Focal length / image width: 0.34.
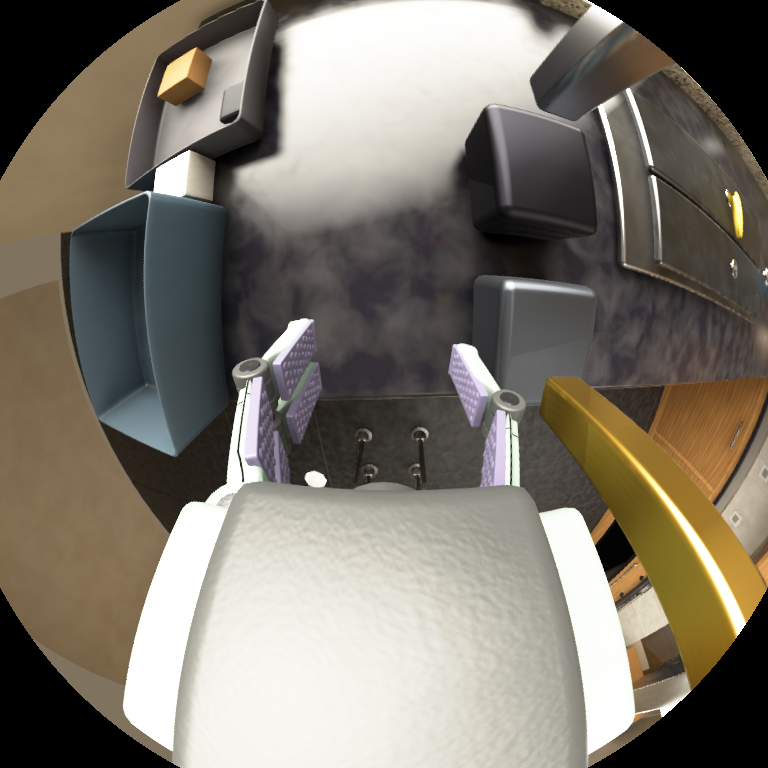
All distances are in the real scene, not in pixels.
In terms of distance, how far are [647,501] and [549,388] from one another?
0.065 m

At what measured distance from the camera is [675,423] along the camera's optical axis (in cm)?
101.5

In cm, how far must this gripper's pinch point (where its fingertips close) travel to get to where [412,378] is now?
13.7

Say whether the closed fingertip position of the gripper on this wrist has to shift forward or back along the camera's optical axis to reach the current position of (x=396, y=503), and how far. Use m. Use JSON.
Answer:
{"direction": "back", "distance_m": 0.111}

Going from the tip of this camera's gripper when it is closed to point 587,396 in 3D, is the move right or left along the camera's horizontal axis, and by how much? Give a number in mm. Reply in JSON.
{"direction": "right", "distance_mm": 78}

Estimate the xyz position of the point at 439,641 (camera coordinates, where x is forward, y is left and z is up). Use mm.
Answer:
(11, -4, -17)

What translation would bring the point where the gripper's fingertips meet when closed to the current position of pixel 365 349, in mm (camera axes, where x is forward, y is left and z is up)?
(124, 18, 27)

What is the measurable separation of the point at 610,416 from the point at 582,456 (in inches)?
0.67

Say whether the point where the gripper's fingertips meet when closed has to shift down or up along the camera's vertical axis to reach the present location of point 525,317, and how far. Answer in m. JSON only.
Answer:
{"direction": "up", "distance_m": 0.038}

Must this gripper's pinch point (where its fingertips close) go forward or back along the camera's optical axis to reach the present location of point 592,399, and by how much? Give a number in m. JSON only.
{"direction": "back", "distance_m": 0.056}

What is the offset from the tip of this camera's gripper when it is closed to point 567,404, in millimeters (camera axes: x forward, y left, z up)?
(-51, -69, -15)

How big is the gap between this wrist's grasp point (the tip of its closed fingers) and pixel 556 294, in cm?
13.3

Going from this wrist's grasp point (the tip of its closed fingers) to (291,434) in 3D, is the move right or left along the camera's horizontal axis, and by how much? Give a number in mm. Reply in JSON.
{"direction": "left", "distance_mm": 42}

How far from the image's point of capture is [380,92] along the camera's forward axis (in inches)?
5.58

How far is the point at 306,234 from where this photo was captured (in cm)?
21.2

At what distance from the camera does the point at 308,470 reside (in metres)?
1.529

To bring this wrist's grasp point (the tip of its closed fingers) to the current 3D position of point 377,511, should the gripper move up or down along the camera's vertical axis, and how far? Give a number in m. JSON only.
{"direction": "down", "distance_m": 0.018}

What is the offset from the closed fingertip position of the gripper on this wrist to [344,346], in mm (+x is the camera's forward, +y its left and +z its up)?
(124, 39, 30)

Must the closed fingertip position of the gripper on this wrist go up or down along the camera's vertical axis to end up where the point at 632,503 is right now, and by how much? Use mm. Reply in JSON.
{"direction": "down", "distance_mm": 39}
